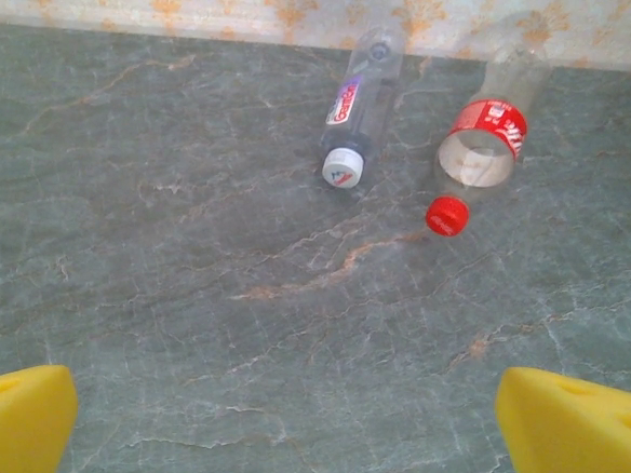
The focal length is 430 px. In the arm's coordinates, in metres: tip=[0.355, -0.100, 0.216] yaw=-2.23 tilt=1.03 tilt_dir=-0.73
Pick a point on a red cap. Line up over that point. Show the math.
Red cap: pixel (447, 215)
Spot straight below the gripper: (256, 461)
Error right in the picture ≈ 0.138 m
Error up in the picture ≈ 0.160 m
Picture right, in the arm's axes = (cos(yaw), sin(yaw)) = (cos(-2.23), sin(-2.23)) = (-0.612, -0.790)
Picture up, in the arm's axes = (-sin(yaw), cos(yaw)) = (0.790, -0.612)
Move = error right × picture right + error up × picture up = 0.138 × (-0.612, -0.790) + 0.160 × (0.790, -0.612) = (0.042, -0.207) m
New position = tip + move = (0.355, -0.100) + (0.042, -0.207) = (0.397, -0.307) m
Distance to move = √(0.042² + (-0.207)²) = 0.211 m
Already lined up (within 0.02 m)? 0.211 ≥ 0.02, so no
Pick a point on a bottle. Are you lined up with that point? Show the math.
Bottle: pixel (363, 105)
Spot straight below the gripper: (256, 461)
Error right in the picture ≈ 0.083 m
Error up in the picture ≈ 0.265 m
Picture right, in the arm's axes = (cos(yaw), sin(yaw)) = (cos(-2.23), sin(-2.23)) = (-0.612, -0.790)
Picture up, in the arm's axes = (-sin(yaw), cos(yaw)) = (0.790, -0.612)
Move = error right × picture right + error up × picture up = 0.083 × (-0.612, -0.790) + 0.265 × (0.790, -0.612) = (0.159, -0.228) m
New position = tip + move = (0.355, -0.100) + (0.159, -0.228) = (0.514, -0.328) m
Distance to move = √(0.159² + (-0.228)²) = 0.278 m
Lined up (within 0.02 m)? 0.278 ≥ 0.02, so no
